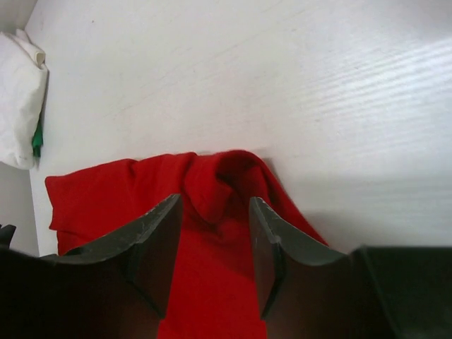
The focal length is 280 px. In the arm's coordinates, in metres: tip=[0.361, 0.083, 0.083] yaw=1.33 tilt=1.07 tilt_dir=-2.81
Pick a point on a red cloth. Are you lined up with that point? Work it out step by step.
Red cloth: pixel (96, 199)
Spot straight below the gripper: (282, 193)
Gap right in the picture ≈ -0.314 m
Gap up in the picture ≈ -0.039 m
Picture right, in the arm's axes = (cos(yaw), sin(yaw)) = (cos(1.33), sin(1.33)) = (0.238, 0.971)
Picture up, in the arm's axes = (-sin(yaw), cos(yaw)) = (-0.971, 0.238)
Move = gap right × picture right + gap up × picture up = -0.314 × (0.238, 0.971) + (-0.039) × (-0.971, 0.238) = (-0.037, -0.314) m
Target = tip + move = (0.361, 0.083) + (-0.037, -0.314) = (0.324, -0.231) m
Distance to move = √((-0.037)² + (-0.314)²) = 0.316 m
Lined up (within 0.02 m)? 0.316 ≥ 0.02, so no
